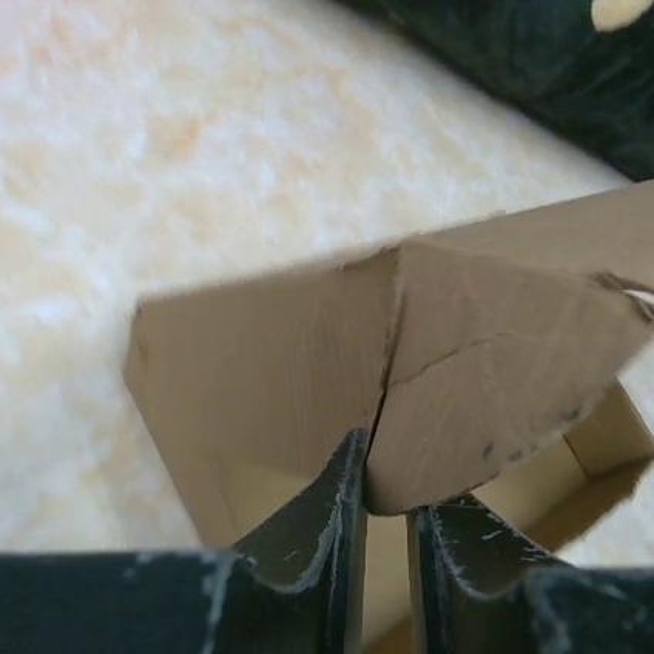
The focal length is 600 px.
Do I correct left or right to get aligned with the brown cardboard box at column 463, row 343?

right

